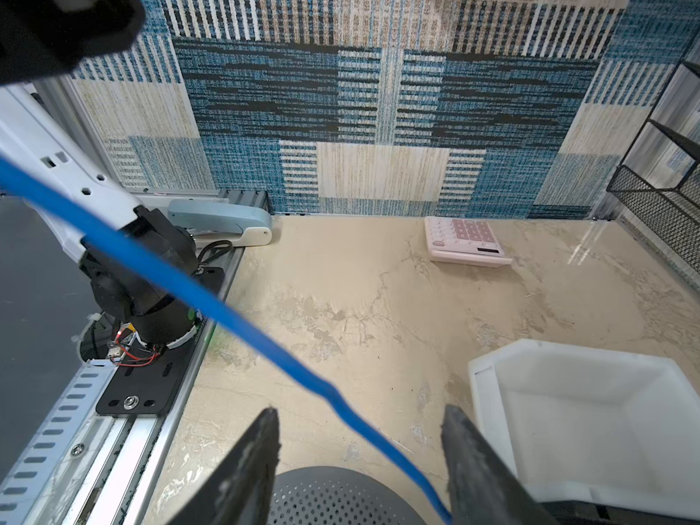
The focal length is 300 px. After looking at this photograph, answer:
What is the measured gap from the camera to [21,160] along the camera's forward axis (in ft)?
0.770

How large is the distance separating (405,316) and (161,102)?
52.5 centimetres

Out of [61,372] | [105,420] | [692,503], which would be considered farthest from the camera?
[61,372]

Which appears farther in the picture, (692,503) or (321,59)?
(321,59)

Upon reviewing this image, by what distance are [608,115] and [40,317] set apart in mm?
925

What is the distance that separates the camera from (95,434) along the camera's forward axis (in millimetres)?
302

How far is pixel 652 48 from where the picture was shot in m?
0.446

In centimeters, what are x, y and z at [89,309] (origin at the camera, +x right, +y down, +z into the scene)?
(-34.3, 5.8, 40.5)

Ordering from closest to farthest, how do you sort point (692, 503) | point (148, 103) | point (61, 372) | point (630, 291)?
point (692, 503), point (61, 372), point (630, 291), point (148, 103)

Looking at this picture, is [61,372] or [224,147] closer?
[61,372]

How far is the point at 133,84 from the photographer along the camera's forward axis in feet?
1.629

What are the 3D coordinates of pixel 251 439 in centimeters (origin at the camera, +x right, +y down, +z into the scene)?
(-2.6, 4.3, 7.9)

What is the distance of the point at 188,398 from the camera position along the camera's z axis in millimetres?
328

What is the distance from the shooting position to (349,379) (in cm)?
34.2

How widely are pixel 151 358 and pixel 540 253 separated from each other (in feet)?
1.913

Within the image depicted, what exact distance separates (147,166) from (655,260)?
94.1cm

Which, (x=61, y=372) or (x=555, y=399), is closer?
(x=555, y=399)

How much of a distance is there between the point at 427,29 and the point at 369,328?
424 mm

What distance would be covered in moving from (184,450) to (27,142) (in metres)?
0.276

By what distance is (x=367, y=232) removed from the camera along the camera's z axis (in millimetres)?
532

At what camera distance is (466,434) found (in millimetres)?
78

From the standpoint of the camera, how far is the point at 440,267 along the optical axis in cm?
47.0

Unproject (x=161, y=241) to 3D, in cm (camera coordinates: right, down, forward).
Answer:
(-18.3, -1.9, 29.7)
